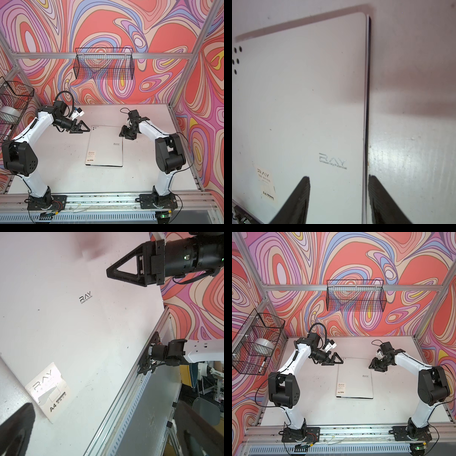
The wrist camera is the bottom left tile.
- vertical error from the gripper axis to the cover at column 30, row 306, wrist view: up by 15 millimeters
- the cover at column 30, row 306 left-right offset from the jaws: left by 122 millimeters
- TCP to the cover at column 30, row 306 along tool axis: 179 millimeters
